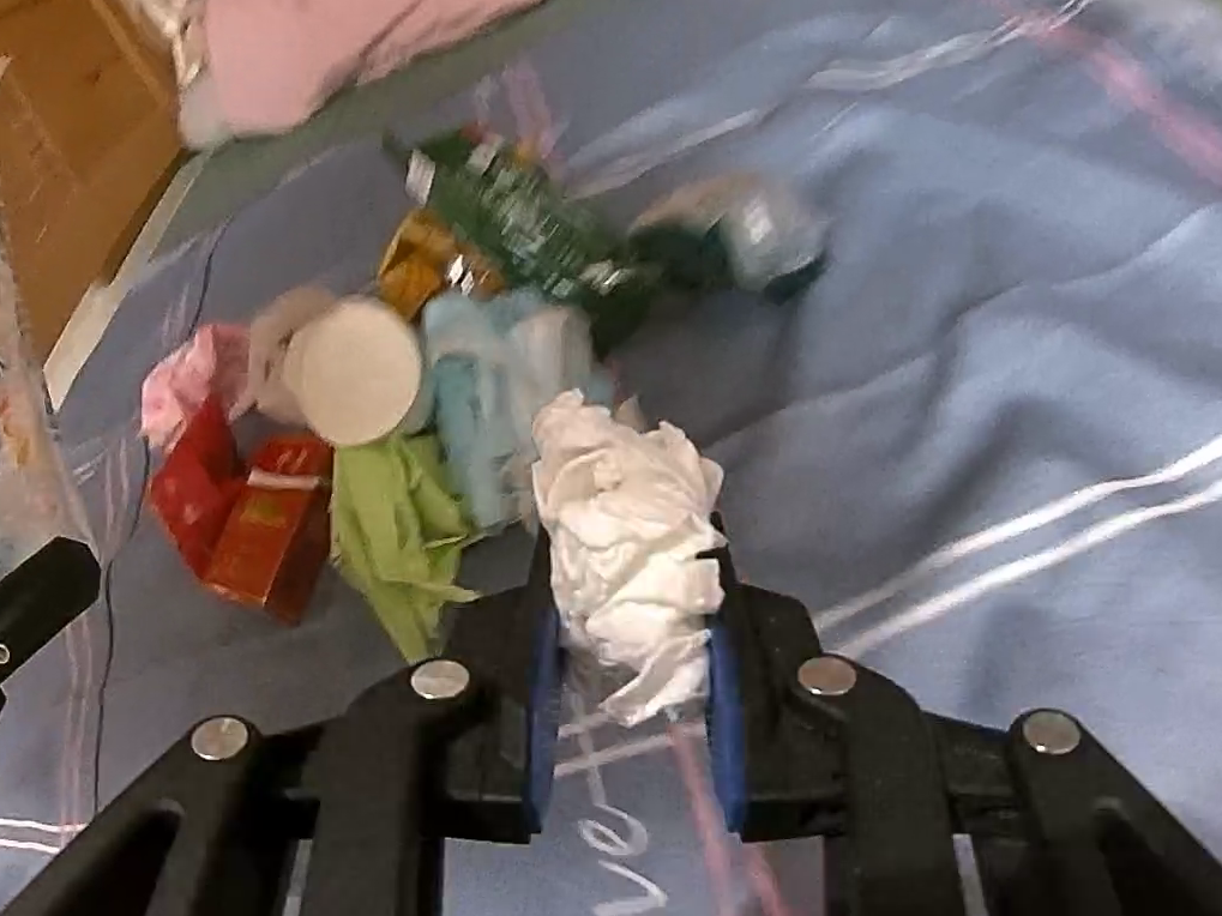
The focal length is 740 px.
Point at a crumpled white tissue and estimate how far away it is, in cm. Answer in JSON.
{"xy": [630, 534], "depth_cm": 10.6}
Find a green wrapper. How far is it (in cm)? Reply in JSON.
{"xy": [516, 222], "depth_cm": 30.8}
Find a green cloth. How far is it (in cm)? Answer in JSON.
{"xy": [396, 522], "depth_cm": 24.9}
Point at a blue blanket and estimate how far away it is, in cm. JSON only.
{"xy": [1067, 414], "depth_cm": 22.5}
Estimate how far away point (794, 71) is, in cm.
43.3
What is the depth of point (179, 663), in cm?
29.6
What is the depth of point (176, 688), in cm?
28.6
